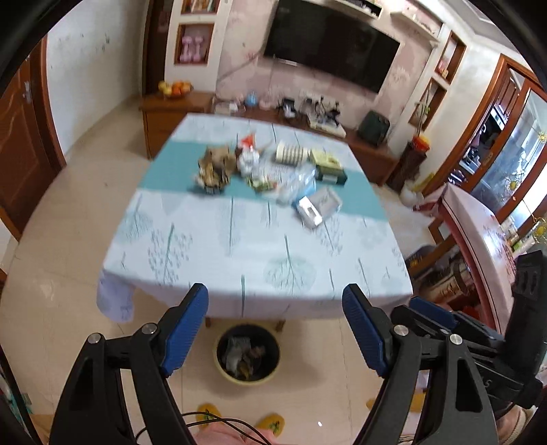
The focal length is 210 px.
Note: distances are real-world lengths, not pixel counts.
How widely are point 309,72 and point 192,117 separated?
4.363ft

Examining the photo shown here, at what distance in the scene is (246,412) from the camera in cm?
64.6

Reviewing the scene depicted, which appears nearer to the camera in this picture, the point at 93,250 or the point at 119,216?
the point at 93,250

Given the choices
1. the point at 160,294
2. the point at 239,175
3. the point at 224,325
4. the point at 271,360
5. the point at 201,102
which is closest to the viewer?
the point at 160,294

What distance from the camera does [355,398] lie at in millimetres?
747

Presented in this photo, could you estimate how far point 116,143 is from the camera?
1476 mm

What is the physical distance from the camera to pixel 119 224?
1.110ft

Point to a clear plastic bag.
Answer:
[296,183]

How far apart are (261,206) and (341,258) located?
20.3 cm

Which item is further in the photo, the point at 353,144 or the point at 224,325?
the point at 353,144

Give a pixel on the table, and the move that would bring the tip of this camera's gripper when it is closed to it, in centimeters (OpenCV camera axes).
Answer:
(239,253), offset (-5.9, 0.4, 24.2)

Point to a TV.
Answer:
(328, 48)

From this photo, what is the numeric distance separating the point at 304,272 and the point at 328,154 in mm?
422

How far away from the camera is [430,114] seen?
4.900 ft

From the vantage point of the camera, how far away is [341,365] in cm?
86.0

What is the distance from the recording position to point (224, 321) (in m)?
0.887

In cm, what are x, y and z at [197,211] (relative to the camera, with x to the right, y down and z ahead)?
(-15.3, -4.1, 40.6)

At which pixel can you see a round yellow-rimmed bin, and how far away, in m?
(248, 354), 0.758 m

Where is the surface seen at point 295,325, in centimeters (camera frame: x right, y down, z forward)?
(10.9, 45.0, 94.9)

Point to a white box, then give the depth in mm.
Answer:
[318, 207], 450 mm

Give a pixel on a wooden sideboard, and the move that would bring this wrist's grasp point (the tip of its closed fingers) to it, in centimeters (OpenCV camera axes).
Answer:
[178, 113], offset (-63.7, -83.0, 102.2)

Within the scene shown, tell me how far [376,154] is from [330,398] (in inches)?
73.11

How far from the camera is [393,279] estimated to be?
0.417 m
